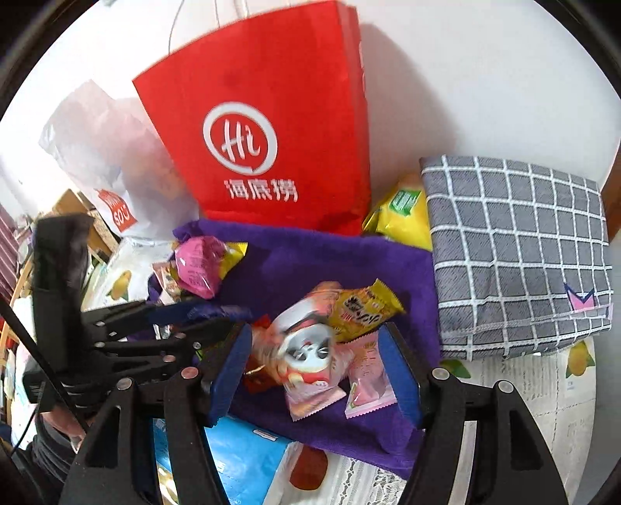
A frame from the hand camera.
Question: Guess how far the panda snack packet at (307, 350) is from the lens. Report lengths in cm. Tell me briefly.
Answer: Roughly 15.4cm from the viewpoint.

Question: What's the distance from my viewpoint to the yellow packet at (365, 307) (cm)? Tell me briefly.
Answer: 19.6cm from the camera.

Question: Estimate how far the grey checked cloth at (516, 249) lies from the yellow packet at (365, 307) in the physical scene. Report lengths in cm. Answer in a sentence.
Answer: It's about 19.4cm.

Question: Of the two, the blue pack at (248, 458) and the yellow-green packet at (404, 210), which is closest to the camera? Tell me briefly.
Answer: Should be the blue pack.

